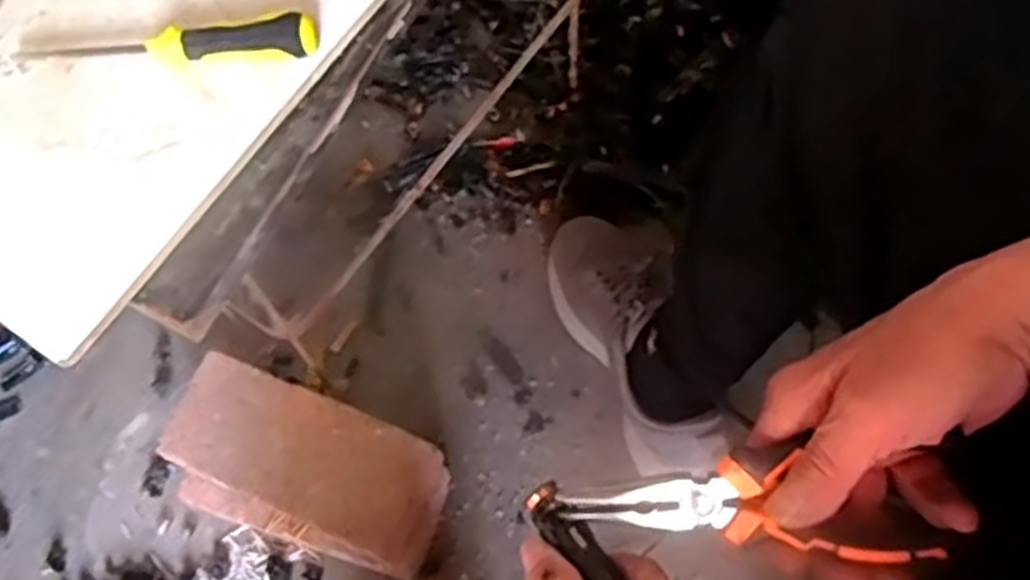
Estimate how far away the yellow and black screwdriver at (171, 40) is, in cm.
45.8
